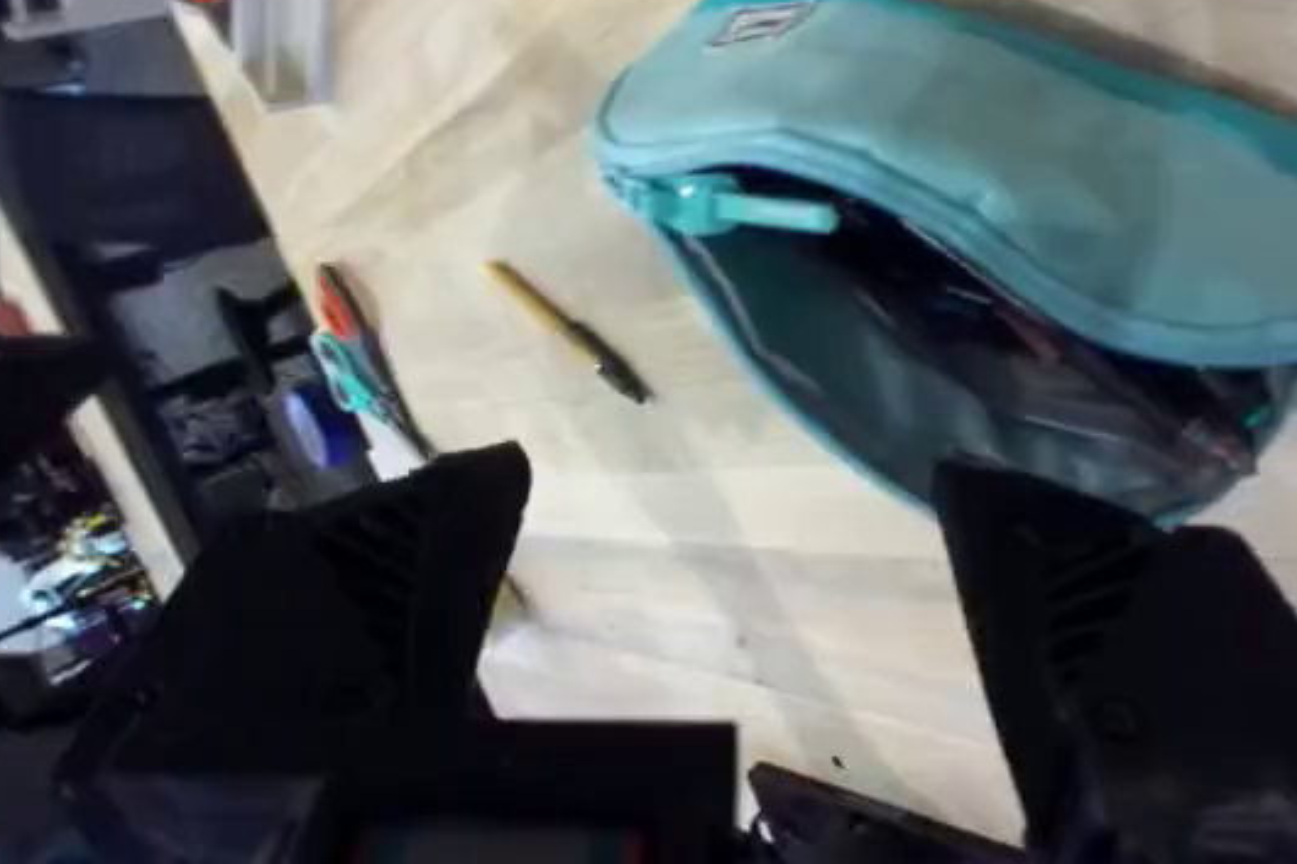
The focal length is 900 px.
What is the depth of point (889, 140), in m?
0.202
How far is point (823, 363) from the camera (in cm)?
25.4
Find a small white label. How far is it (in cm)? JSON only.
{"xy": [757, 23], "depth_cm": 27.7}
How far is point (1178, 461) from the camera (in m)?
0.223
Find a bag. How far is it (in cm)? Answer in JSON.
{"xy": [1009, 243], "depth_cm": 18.9}
